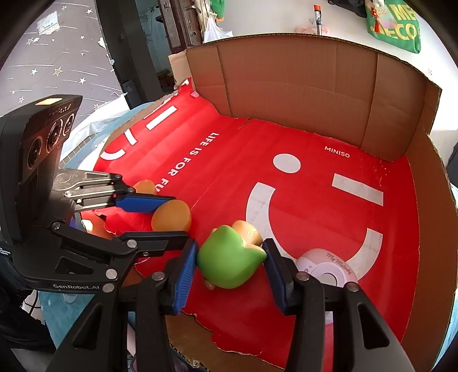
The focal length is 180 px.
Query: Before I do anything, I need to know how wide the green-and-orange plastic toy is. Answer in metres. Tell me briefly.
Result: Approximately 0.05 m.
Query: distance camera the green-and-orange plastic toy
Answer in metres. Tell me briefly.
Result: Approximately 0.10 m.
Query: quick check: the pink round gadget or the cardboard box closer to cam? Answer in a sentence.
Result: That would be the pink round gadget.
